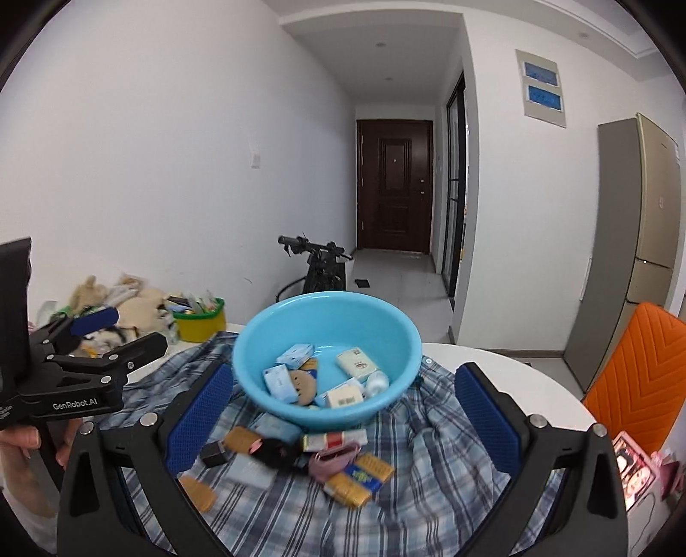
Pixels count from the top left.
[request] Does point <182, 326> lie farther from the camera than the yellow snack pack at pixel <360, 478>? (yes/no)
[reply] Yes.
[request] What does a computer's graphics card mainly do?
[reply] It renders images for the display.
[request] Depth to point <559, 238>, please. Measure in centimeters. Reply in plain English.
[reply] Roughly 114.2 cm.
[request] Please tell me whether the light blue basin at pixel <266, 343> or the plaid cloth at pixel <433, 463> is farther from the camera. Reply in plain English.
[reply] The light blue basin is further.
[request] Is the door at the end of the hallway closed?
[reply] Yes, it's closed.
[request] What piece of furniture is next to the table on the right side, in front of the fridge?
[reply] An orange chair
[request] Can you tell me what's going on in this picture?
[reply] Gripper jaws face a table in a home, where a blue basin and assorted small items sit on a checked cloth, with a hallway and a tall fridge behind.
